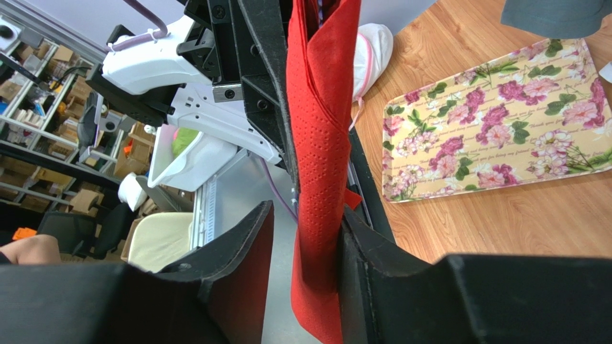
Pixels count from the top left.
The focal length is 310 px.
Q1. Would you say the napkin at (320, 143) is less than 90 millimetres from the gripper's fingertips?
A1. Yep.

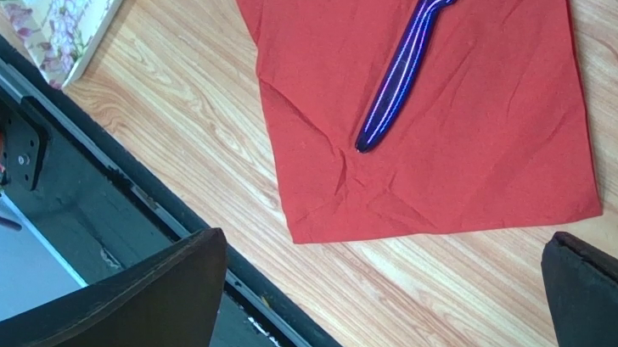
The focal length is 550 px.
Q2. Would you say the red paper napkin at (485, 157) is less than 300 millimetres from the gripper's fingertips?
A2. Yep.

